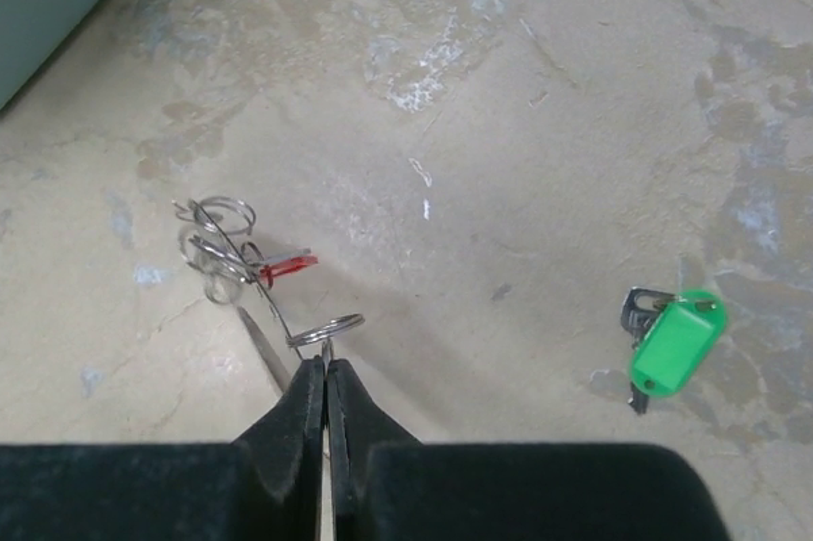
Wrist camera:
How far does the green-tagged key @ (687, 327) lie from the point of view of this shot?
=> Roughly 23.9cm.
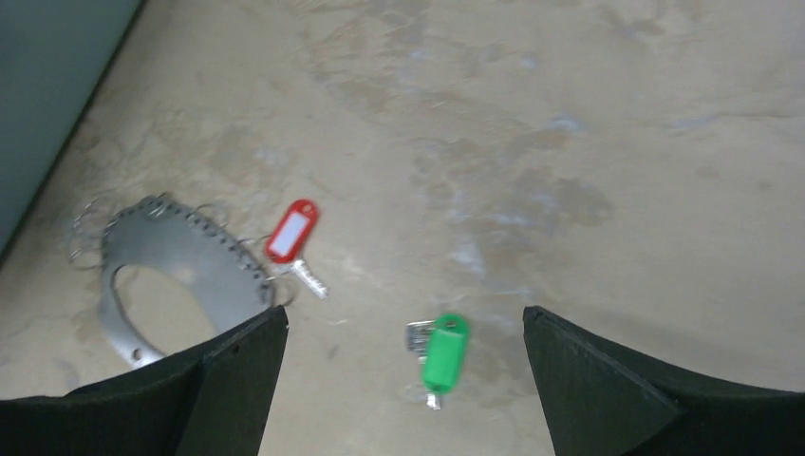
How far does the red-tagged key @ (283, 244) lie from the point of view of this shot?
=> Roughly 28.2cm.
